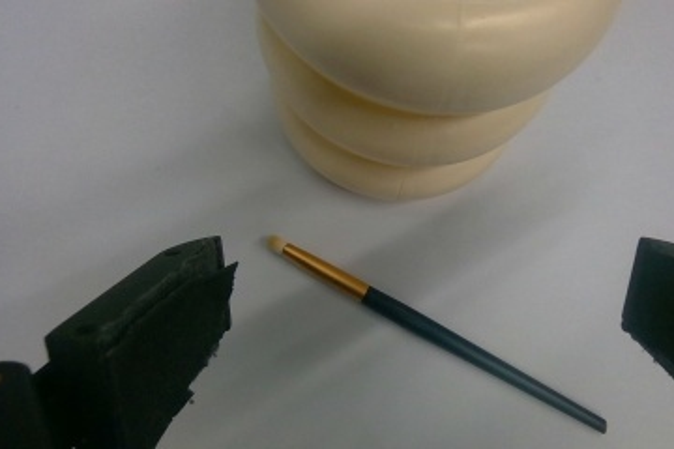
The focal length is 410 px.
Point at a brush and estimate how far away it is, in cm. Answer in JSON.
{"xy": [367, 294], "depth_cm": 15.9}
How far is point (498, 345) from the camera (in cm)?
16.6
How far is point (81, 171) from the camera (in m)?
0.16
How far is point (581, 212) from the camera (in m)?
0.19
